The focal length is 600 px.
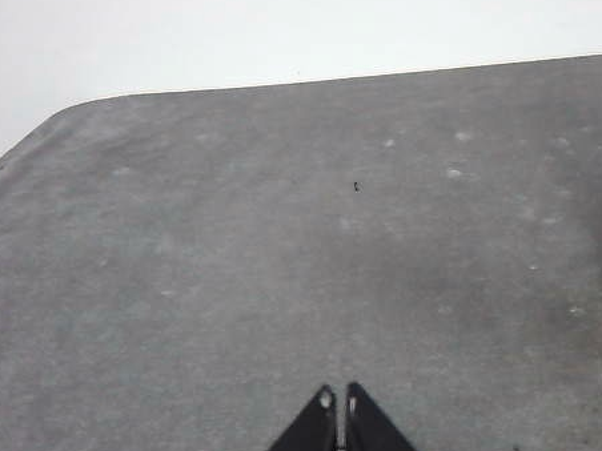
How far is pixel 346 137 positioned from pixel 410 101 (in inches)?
4.13

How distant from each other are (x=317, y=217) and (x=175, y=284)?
11.1 cm

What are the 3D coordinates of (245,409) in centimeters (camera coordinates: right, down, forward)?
(-2.6, 8.6, 28.1)

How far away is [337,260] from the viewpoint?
0.377 metres

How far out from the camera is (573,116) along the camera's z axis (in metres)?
0.522

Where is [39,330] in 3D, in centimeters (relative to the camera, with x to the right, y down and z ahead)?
(-15.0, 6.1, 35.7)

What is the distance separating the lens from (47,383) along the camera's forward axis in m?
0.315

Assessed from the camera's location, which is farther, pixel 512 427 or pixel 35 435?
pixel 35 435

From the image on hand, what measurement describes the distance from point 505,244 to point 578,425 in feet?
0.468

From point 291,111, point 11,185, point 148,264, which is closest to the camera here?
point 148,264

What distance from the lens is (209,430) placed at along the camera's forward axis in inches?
10.73

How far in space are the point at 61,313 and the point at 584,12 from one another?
0.582m

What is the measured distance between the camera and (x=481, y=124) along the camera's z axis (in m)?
0.537

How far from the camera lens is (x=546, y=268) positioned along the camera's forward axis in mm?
341

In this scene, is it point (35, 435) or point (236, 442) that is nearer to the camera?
point (236, 442)

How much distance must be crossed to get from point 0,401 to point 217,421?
0.379 ft

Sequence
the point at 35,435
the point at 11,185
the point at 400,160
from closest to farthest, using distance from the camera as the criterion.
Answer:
the point at 35,435 → the point at 400,160 → the point at 11,185

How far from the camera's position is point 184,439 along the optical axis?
270 millimetres

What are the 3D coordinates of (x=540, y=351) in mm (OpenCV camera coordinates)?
(116, 61, 284)

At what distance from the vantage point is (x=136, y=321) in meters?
0.351

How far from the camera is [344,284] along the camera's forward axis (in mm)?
354

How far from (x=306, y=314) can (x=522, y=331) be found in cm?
11.5
